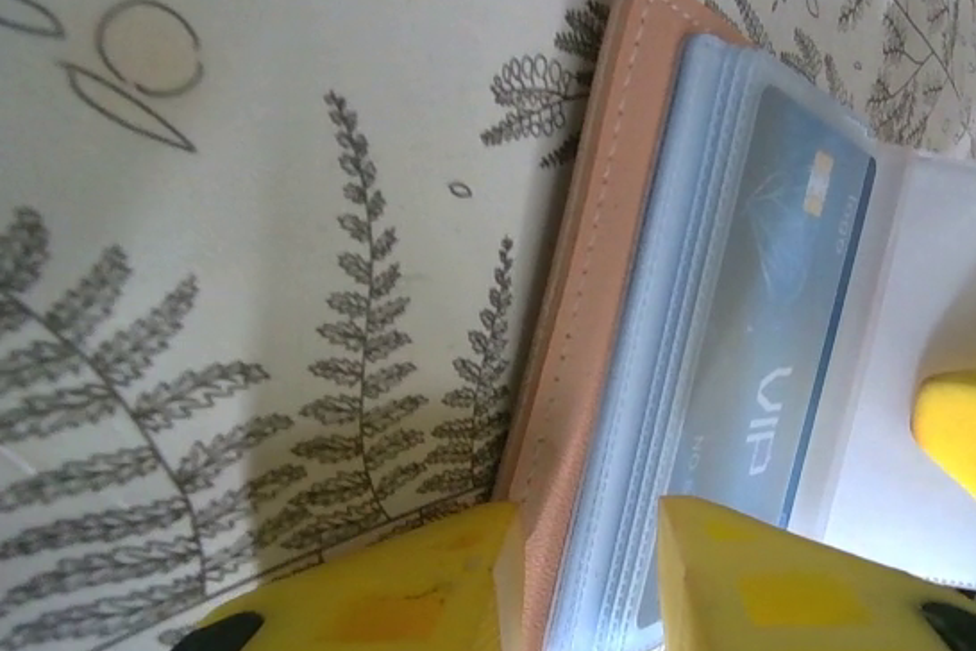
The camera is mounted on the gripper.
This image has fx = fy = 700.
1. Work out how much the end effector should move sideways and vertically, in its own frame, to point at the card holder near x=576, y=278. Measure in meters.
0.002 meters to the left; 0.033 meters up
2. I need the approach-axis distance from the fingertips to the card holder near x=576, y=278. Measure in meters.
~0.011 meters
